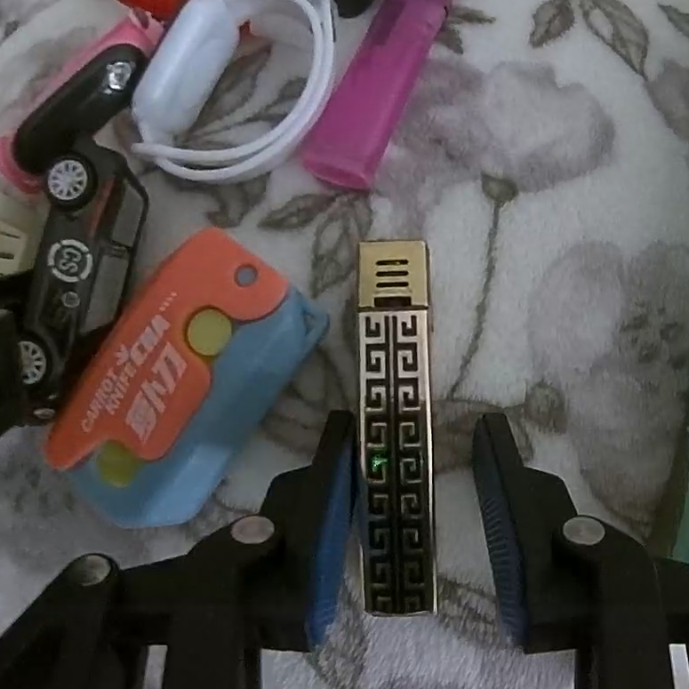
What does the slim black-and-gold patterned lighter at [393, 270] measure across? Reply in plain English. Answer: Somewhere near 1.4 centimetres.
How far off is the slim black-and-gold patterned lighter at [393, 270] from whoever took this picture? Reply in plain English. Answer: Around 11.6 centimetres.
